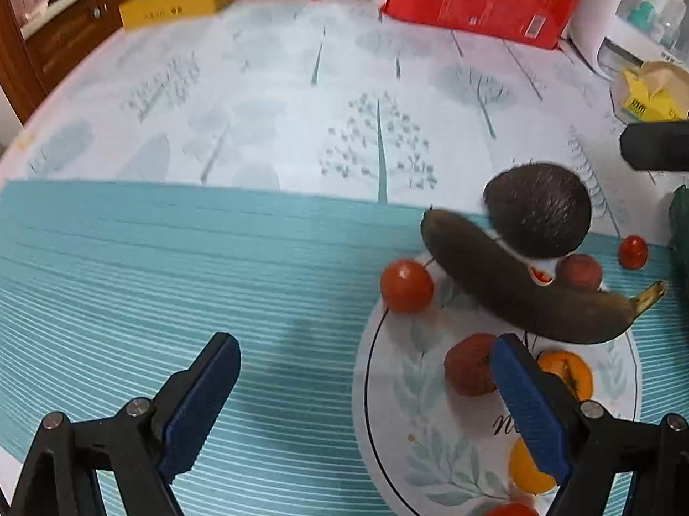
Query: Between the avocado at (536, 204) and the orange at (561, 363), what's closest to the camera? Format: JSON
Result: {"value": "orange"}
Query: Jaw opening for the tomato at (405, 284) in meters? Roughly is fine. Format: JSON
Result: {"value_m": 0.03}
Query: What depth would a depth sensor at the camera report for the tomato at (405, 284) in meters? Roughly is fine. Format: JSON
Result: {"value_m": 0.17}
